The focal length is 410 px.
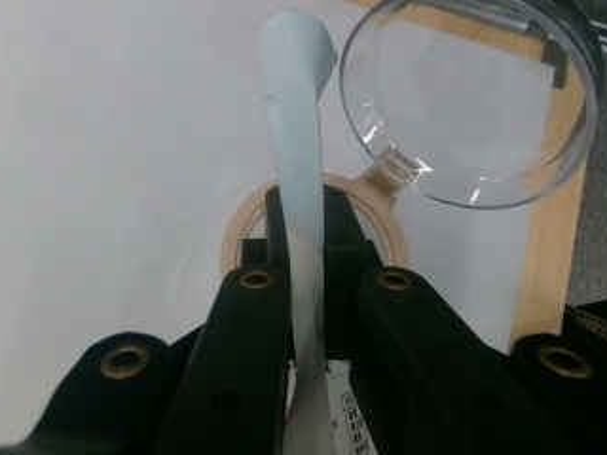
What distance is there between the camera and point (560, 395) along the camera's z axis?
5.8cm

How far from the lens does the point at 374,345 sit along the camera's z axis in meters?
0.073

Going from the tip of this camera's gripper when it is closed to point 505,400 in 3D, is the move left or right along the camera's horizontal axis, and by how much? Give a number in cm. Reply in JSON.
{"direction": "right", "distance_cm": 2.3}

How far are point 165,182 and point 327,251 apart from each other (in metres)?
0.207

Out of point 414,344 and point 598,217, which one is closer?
point 414,344

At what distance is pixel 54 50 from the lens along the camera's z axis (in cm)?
28.0

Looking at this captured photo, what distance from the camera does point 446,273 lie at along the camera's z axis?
0.908ft

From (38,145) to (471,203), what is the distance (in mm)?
266

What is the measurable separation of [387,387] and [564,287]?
0.919 ft

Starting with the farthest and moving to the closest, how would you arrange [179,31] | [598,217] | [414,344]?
[598,217] > [179,31] > [414,344]

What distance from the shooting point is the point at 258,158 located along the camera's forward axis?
279 millimetres

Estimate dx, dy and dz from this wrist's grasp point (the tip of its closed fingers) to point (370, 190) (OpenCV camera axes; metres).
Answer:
(0.027, -0.018, 0.073)

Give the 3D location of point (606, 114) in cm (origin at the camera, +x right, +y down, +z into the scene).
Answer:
(79.0, -29.6, 112.9)

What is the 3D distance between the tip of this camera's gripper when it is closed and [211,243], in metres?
0.163

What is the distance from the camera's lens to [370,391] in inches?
2.99

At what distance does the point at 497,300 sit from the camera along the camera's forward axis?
0.909 feet

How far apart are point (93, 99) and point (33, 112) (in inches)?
1.63

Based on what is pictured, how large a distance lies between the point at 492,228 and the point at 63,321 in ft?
0.931

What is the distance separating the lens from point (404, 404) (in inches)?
2.45

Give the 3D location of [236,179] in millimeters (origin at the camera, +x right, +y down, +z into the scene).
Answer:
(-45, -32, 274)

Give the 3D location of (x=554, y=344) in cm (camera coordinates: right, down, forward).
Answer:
(3.9, 1.8, 6.7)

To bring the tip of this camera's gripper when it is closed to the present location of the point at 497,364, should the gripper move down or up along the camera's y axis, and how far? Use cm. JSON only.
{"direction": "down", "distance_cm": 1.7}

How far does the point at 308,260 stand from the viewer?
0.091m

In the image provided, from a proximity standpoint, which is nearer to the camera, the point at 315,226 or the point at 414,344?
the point at 414,344

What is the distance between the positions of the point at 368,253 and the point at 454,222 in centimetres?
21.5

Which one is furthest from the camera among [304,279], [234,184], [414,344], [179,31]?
[179,31]

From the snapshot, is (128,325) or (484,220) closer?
(128,325)
